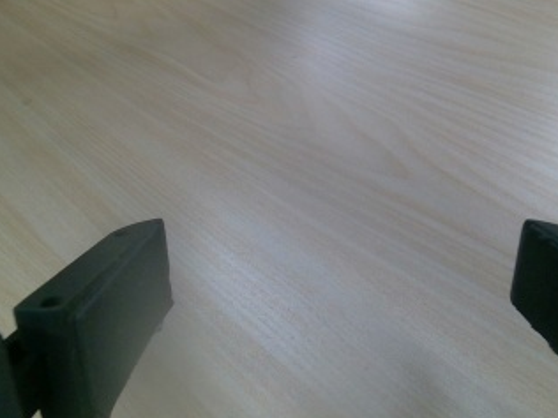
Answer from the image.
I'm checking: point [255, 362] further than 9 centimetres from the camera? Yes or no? yes
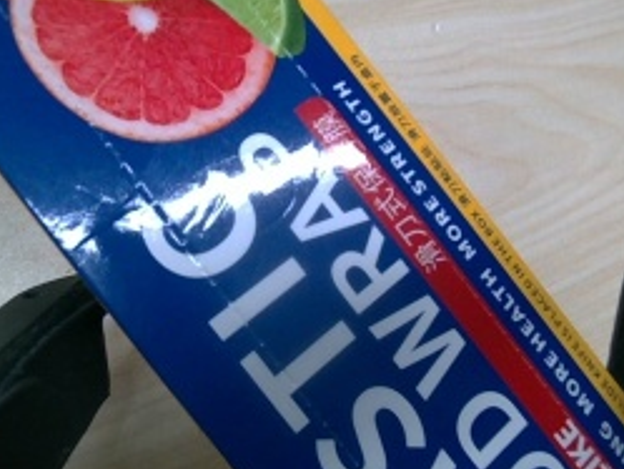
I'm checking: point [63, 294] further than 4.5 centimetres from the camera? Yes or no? yes
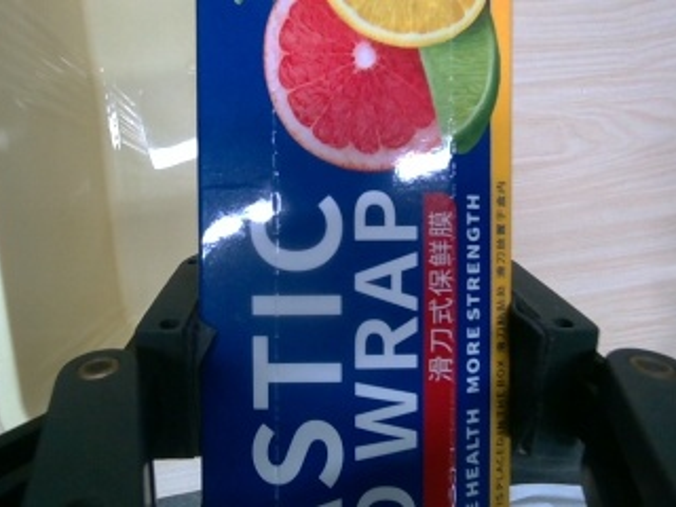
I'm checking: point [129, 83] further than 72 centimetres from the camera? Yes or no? no
